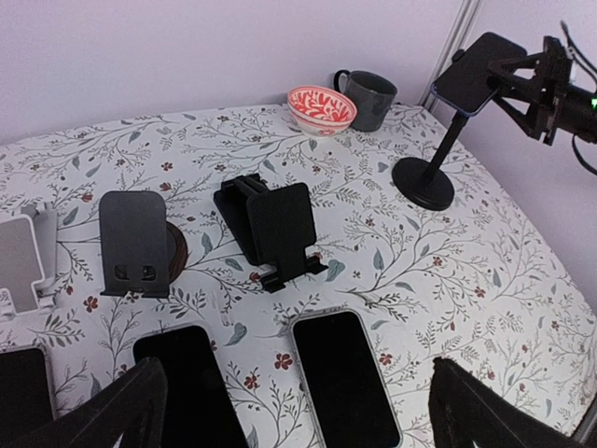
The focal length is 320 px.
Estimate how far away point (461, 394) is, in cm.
7.1
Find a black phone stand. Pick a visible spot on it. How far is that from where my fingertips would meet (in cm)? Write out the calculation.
Where the fingertips would meet: at (296, 380), depth ≈ 9.4 cm
Black phone stand: at (270, 223), depth ≈ 30.4 cm
Ahead = object depth - fingertip depth = 30.4 - 9.4 = 21.0 cm
Right of the fingertips ≈ -2.4 cm
Down from the fingertips ≈ -4.8 cm
Total distance = √(ahead² + right² + down²) = √(21.0² + (-2.4)² + (-4.8)²) = 21.7 cm
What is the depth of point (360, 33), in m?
0.53
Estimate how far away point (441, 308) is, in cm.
34.5
